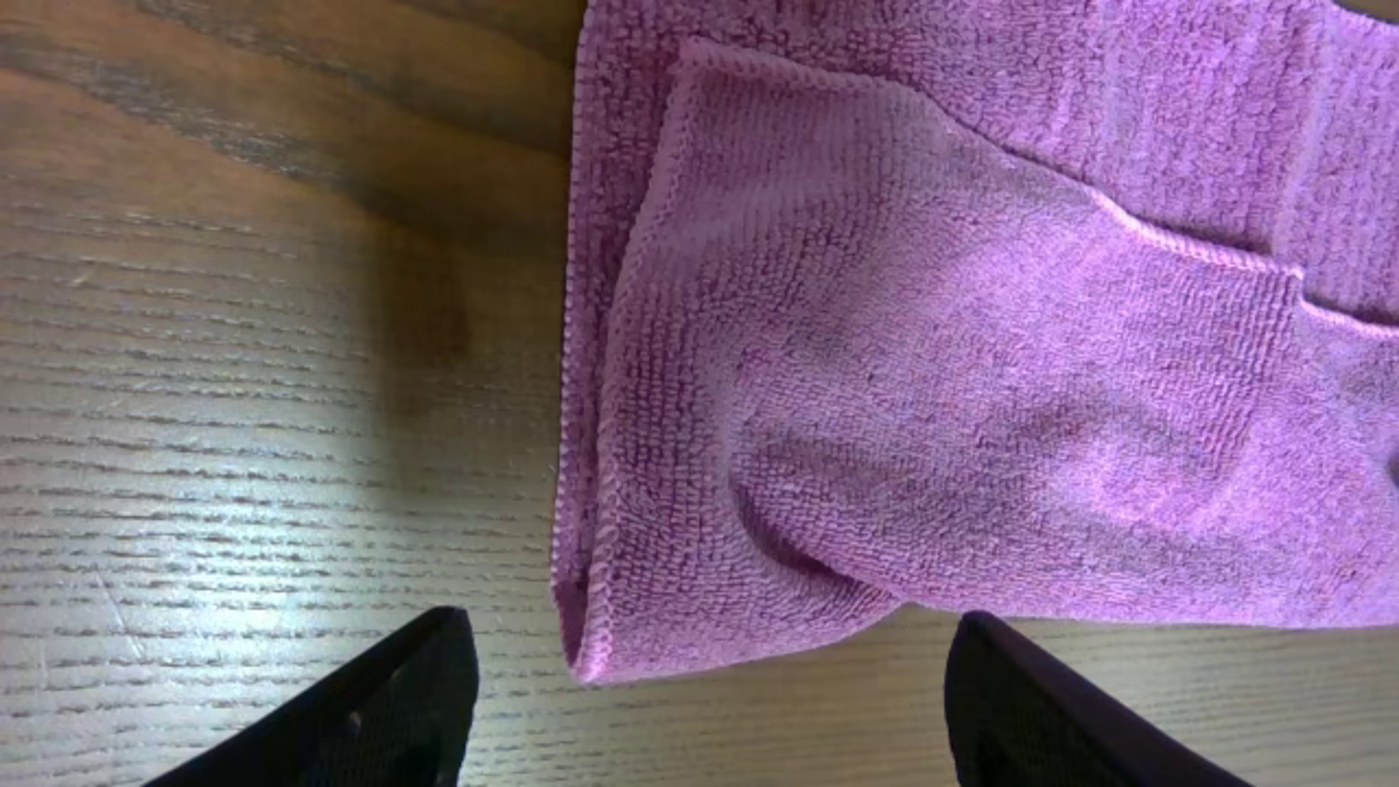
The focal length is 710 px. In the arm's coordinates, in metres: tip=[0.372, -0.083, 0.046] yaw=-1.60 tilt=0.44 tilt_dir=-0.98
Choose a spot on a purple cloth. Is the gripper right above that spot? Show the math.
Purple cloth: at (949, 392)
Spot straight below the gripper: (654, 582)
Offset right in the image ≈ 0.070 m
Offset up in the image ≈ 0.023 m
Image right, in the arm's axes = (cos(yaw), sin(yaw)) = (cos(-1.60), sin(-1.60)) = (-0.029, -1.000)
Image up, in the arm's axes = (-sin(yaw), cos(yaw)) = (1.000, -0.029)
Move = offset right × image right + offset up × image up = 0.070 × (-0.029, -1.000) + 0.023 × (1.000, -0.029) = (0.021, -0.071) m
New position = tip + move = (0.372, -0.083) + (0.021, -0.071) = (0.393, -0.154) m
Length of the move = √(0.021² + (-0.071)²) = 0.074 m
Lined up (within 0.02 m)? 0.074 ≥ 0.02, so no
